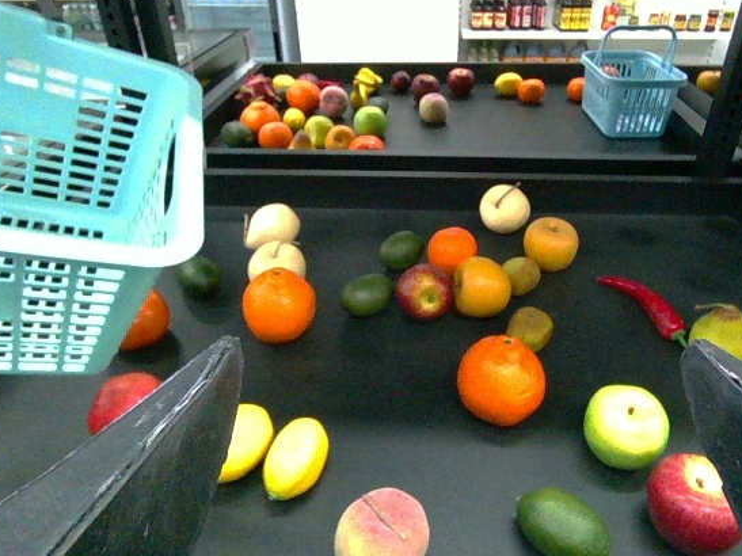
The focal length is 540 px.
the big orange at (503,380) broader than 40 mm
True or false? true
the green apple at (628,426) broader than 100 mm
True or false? false
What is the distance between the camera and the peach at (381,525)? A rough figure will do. About 44 cm.
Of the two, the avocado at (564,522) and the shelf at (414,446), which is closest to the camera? the avocado
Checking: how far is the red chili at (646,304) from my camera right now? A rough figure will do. Close to 78 cm.
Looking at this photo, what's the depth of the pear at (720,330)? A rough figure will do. Close to 66 cm.
